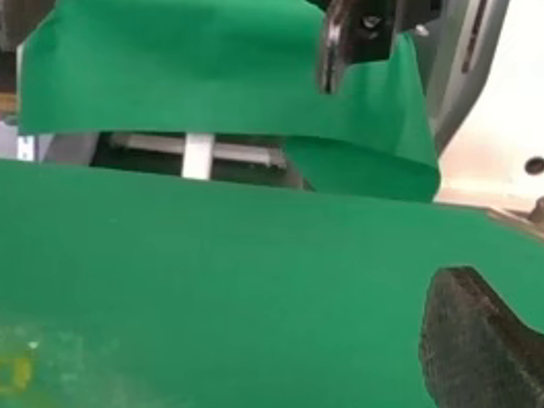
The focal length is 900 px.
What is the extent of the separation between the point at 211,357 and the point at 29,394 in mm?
131

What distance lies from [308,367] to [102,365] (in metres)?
0.142

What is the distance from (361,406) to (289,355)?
6.1 cm

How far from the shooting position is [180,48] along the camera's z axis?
1.406m

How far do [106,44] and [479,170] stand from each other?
0.947 meters

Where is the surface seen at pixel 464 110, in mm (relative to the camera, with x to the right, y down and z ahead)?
(378, -189, 1969)

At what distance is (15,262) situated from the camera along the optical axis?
0.669 meters

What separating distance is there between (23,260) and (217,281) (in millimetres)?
150

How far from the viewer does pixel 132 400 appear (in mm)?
568

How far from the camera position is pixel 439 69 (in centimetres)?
208.1

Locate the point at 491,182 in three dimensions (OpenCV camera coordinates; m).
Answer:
(0.447, -0.043, 2.041)

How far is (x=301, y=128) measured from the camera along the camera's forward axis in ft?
4.758

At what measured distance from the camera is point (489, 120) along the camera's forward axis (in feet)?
6.465

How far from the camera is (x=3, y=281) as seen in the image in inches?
25.43

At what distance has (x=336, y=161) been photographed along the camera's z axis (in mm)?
1458

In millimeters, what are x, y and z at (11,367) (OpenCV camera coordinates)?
(-171, 108, 569)

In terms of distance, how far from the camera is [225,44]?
1408 millimetres
